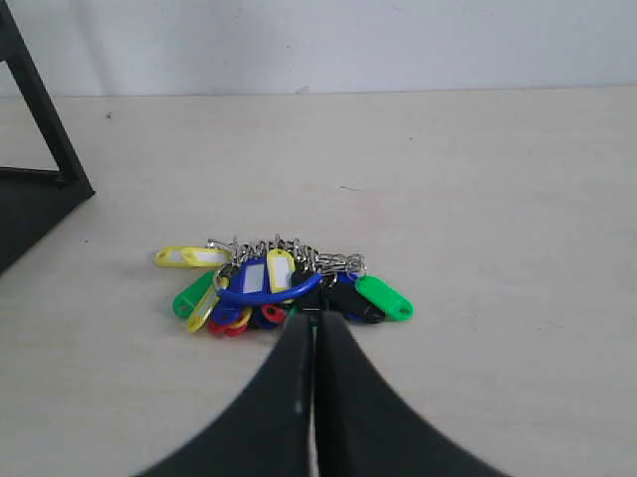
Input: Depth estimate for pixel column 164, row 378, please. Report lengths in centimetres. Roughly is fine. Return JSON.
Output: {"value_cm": 33}
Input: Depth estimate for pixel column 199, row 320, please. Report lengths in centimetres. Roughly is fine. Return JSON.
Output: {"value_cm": 35}
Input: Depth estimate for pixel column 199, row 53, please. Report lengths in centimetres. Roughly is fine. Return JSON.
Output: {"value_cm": 70}
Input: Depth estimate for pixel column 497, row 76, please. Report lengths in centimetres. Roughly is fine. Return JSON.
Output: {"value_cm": 63}
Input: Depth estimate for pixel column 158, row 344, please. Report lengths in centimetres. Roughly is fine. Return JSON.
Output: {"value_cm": 35}
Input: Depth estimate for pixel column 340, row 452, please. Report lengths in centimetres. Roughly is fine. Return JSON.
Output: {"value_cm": 7}
